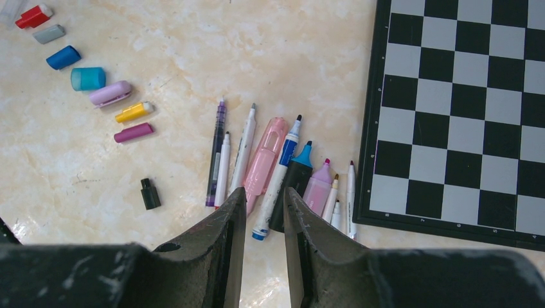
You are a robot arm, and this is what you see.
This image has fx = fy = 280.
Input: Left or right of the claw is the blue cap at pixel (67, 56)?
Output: Left.
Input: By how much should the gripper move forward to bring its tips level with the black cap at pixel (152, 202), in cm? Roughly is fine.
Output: About 7 cm.
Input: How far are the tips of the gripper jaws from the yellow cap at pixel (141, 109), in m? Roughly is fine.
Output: About 0.22 m.
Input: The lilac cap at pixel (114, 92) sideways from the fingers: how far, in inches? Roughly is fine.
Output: 7 in left.
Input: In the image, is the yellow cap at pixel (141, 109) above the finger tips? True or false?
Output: True.
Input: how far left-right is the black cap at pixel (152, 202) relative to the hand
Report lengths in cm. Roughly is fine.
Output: 12 cm left.
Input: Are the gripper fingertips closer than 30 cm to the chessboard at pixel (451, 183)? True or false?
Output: True.
